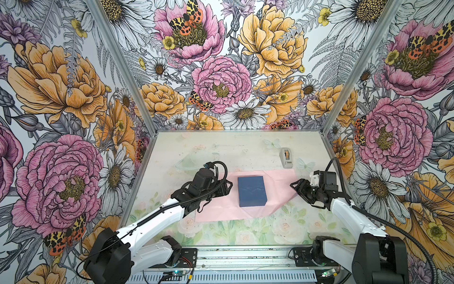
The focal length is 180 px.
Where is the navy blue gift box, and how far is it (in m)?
(252, 192), 0.878 m
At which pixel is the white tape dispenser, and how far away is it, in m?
(285, 153), 1.056 m
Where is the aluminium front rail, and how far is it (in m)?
(209, 259), 0.764 m
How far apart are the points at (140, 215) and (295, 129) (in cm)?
110.2
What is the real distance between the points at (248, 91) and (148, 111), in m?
0.651
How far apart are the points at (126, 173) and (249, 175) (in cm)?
67.0
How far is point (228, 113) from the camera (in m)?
1.172
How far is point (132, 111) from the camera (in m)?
1.039
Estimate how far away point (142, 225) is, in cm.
46.6
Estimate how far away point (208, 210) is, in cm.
87.2
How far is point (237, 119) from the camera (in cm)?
122.1
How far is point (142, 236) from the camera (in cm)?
44.7
